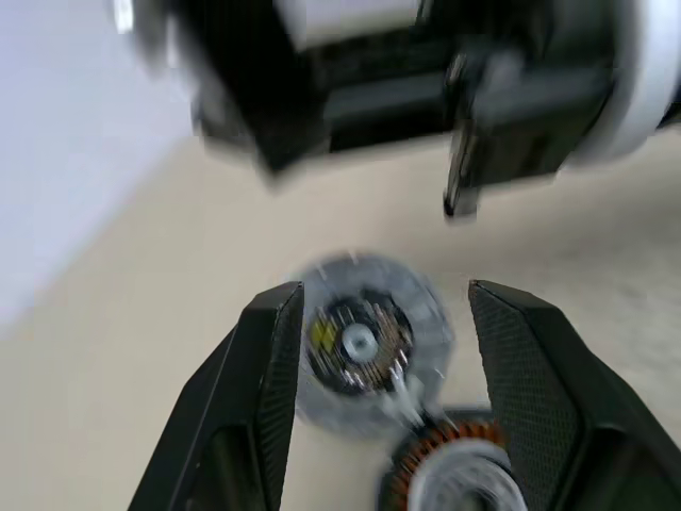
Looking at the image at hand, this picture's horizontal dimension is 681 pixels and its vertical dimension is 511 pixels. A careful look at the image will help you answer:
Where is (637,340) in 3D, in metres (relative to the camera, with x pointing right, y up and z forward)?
(0.142, -0.039, 0.197)

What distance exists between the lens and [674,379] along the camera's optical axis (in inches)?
7.18

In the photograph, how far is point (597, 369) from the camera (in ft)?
0.21

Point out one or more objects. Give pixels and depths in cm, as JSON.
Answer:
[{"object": "lid", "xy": [363, 341], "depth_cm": 17.8}]

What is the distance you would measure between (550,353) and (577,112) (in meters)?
0.06

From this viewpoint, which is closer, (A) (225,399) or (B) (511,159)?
(A) (225,399)

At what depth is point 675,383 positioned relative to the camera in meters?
0.18

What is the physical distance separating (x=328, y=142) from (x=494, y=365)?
0.218 ft

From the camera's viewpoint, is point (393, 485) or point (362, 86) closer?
point (362, 86)

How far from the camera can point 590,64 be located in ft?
0.29

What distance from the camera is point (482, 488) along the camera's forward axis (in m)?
0.17

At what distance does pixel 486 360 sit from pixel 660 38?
7.6 centimetres

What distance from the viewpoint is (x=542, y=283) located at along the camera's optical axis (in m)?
0.23

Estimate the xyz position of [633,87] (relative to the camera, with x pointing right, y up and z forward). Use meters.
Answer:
(0.063, 0.036, 0.088)

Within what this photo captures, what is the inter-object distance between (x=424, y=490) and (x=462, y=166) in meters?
0.14

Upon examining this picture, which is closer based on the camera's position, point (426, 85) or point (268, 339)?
point (268, 339)

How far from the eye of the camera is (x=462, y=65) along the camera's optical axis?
0.10 metres

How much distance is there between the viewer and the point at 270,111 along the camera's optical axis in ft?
0.31
